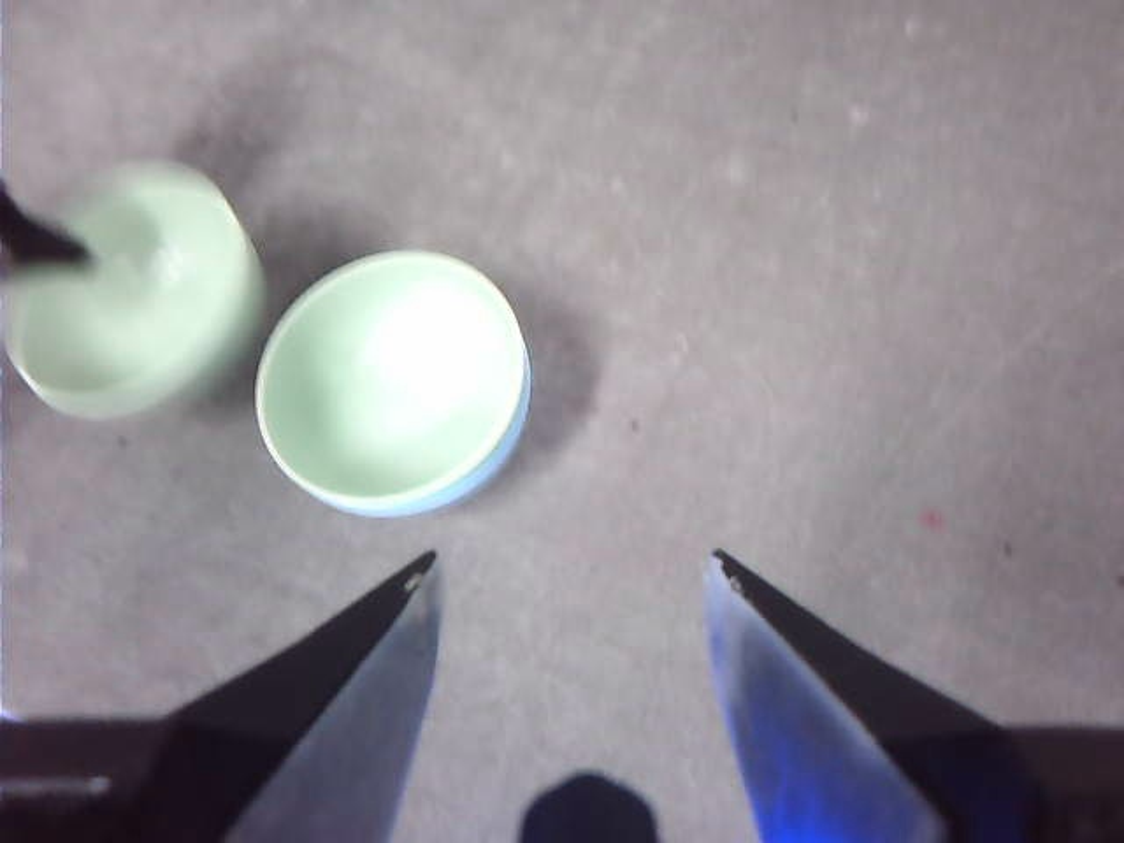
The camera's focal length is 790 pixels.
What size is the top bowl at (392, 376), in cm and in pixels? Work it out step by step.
True span ~ 13.8 cm
Opposite edges: (302, 486), (484, 278)
Span in pixels = sqrt((484 - 302)**2 + (486 - 278)**2) = 276 px
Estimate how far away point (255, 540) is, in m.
0.43
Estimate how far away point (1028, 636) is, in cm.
37.8
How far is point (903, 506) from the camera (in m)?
0.41
